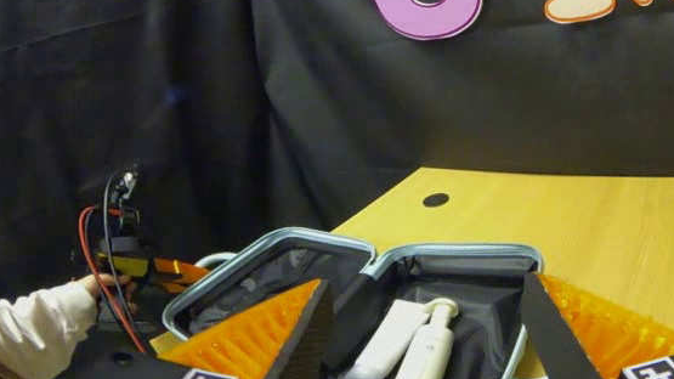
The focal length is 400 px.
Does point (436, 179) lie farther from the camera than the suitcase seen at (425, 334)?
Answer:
Yes
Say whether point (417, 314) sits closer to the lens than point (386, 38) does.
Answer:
Yes
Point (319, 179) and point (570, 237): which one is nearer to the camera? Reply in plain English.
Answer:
Of point (319, 179) and point (570, 237), the one in front from the camera's view is point (570, 237).
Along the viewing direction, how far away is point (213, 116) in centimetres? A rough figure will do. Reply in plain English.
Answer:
Measured from the camera, point (213, 116) is 97 cm away.
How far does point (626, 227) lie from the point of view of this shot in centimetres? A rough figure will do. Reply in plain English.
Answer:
Point (626, 227) has a depth from the camera of 48 cm.
